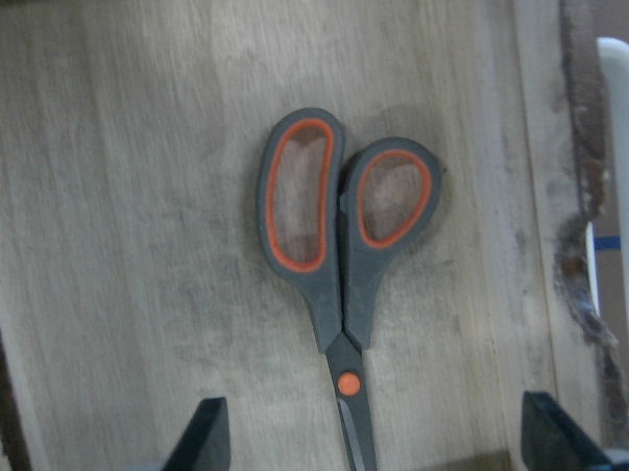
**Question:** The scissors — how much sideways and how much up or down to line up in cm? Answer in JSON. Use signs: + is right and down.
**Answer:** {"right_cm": -1, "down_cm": -3}

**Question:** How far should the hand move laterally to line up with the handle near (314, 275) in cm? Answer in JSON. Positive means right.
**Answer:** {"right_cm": -2}

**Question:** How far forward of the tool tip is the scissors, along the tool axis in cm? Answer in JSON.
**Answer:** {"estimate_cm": 5}

